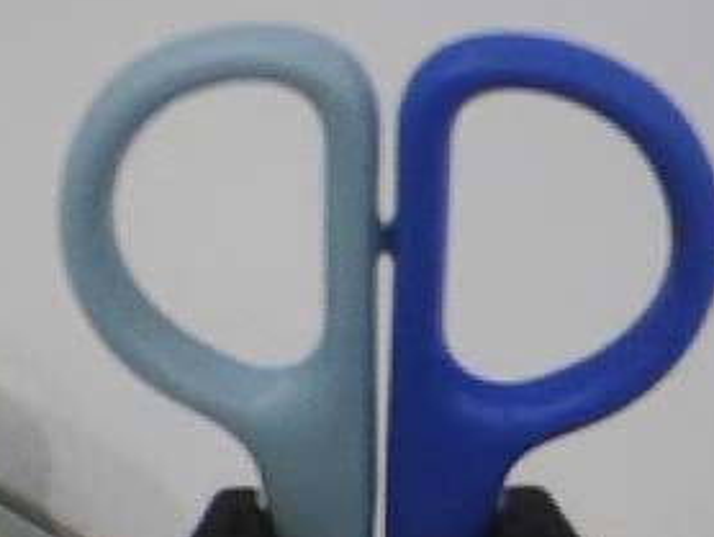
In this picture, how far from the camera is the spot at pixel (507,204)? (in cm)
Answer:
48.0 cm
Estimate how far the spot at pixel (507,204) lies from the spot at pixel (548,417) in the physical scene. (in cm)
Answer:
37.8 cm
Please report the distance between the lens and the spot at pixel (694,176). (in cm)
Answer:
10.2 cm
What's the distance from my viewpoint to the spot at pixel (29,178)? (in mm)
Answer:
463 mm
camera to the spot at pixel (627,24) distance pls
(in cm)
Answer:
63.8 cm
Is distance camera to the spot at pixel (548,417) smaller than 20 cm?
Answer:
Yes
